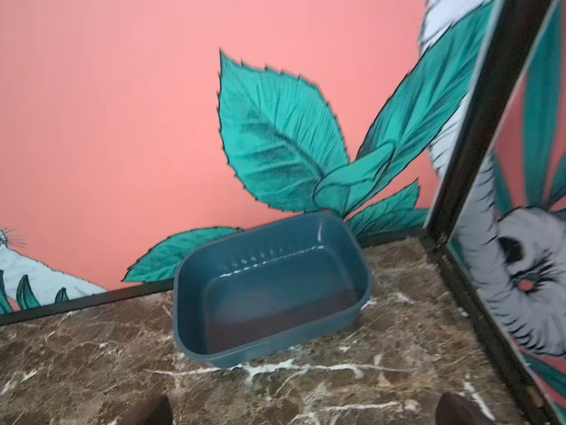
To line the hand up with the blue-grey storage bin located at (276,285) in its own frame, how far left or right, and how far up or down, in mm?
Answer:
Go 36mm to the left and 135mm down.
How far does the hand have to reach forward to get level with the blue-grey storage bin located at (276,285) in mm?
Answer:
About 282mm.
